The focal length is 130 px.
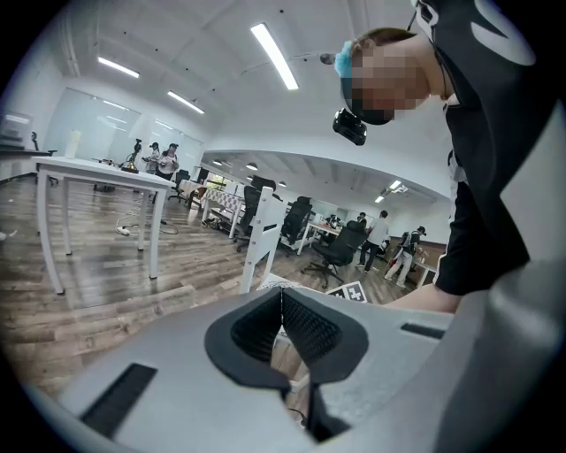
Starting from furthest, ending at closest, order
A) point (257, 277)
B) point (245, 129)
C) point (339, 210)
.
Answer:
1. point (339, 210)
2. point (245, 129)
3. point (257, 277)

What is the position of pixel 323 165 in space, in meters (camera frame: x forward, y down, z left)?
(4.927, -2.349, -1.685)

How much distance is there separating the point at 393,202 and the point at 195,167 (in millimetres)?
6783

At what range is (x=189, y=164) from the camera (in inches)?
166.38

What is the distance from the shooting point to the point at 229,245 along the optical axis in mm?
2049

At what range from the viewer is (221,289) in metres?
1.066

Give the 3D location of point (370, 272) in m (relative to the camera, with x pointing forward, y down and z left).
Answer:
(3.052, 1.279, -2.397)

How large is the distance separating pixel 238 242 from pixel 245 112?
4437 millimetres

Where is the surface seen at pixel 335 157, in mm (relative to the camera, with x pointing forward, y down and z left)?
(2559, -1409, -1165)

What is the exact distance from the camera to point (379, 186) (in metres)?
4.129

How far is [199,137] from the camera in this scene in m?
4.098

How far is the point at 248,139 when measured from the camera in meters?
3.613

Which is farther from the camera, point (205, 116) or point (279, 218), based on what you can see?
point (205, 116)

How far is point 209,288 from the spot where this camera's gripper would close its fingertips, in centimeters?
121.4

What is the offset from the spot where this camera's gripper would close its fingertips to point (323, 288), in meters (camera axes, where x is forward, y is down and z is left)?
(1.536, 0.817, -0.561)

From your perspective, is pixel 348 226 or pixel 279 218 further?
pixel 348 226

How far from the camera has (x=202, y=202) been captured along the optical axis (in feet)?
8.810

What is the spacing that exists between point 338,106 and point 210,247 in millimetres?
4009

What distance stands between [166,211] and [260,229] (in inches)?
131.33

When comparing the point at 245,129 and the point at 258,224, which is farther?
the point at 245,129

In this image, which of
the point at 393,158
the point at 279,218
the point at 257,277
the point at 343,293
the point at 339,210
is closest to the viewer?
the point at 343,293

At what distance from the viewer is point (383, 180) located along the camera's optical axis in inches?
149.22

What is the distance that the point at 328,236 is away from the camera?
11.963 feet

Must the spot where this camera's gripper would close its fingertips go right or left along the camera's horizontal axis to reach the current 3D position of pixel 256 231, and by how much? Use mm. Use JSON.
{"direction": "left", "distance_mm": 79}

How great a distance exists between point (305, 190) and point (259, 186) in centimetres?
423.3

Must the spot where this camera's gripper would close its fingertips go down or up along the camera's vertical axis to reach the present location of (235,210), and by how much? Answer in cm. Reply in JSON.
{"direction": "up", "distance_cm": 29.7}

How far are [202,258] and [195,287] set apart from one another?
0.499 metres
